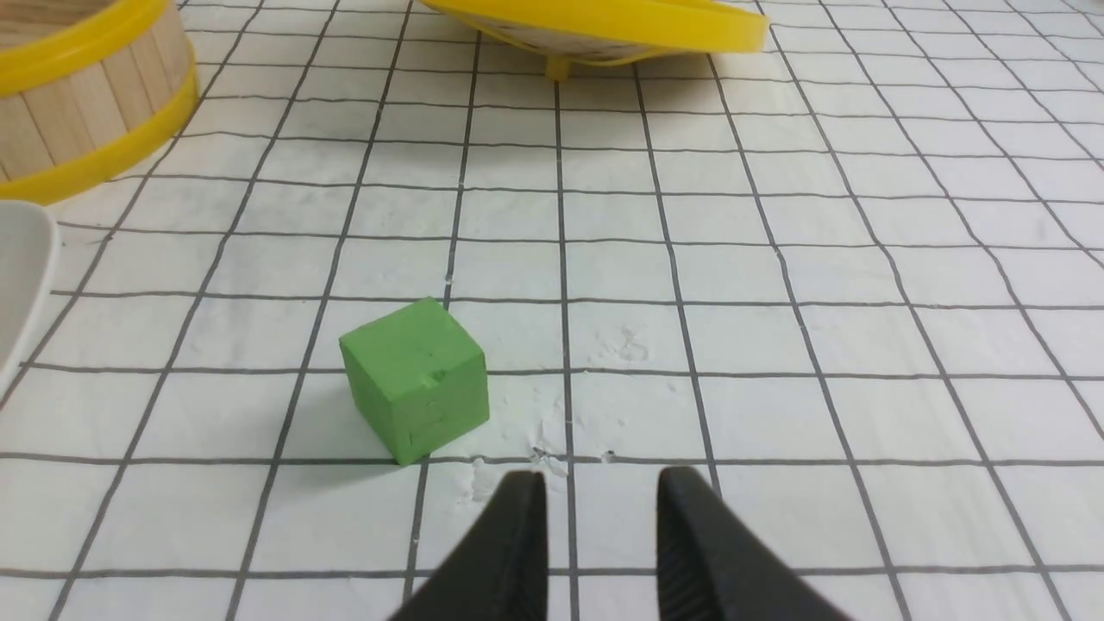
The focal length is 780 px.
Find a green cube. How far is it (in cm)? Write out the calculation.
Position in the image: (417, 379)
Endpoints: (383, 316), (454, 439)
Apparent span = sqrt((454 - 383)^2 + (439 - 316)^2) = 142 px
True span ≈ 4.7 cm
Depth = focal length * true span / apparent span = 780 * 4.7 / 142 = 25.8 cm
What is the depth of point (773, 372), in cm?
29.1
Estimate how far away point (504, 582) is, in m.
0.098
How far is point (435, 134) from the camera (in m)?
0.407
